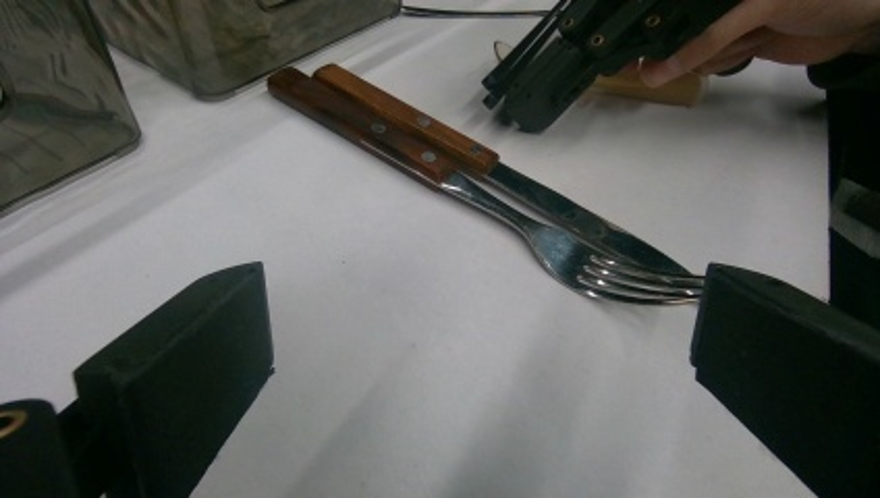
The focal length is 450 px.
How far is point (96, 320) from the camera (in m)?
0.133
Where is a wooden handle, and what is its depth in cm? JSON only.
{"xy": [472, 154], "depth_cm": 19.3}
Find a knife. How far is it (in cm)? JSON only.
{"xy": [600, 233], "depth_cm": 18.1}
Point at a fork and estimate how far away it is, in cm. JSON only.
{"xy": [590, 272], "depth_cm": 16.9}
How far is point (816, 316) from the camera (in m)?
0.066
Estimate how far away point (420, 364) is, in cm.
14.0
